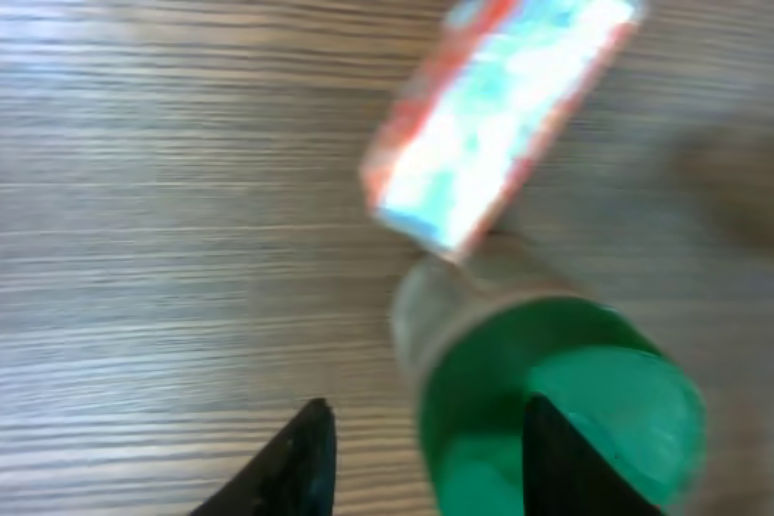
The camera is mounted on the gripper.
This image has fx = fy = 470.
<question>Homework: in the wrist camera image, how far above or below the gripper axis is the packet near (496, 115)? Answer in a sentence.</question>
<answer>In the end effector frame, the vertical misalignment between the approach axis and the packet near (496, 115) is 5.5 cm up.</answer>
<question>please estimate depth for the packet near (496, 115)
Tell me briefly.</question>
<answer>The packet near (496, 115) is at a depth of 10.7 cm.</answer>
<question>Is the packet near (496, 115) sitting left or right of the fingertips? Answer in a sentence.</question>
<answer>To bring the tool in line with the packet near (496, 115), nudge it right.</answer>
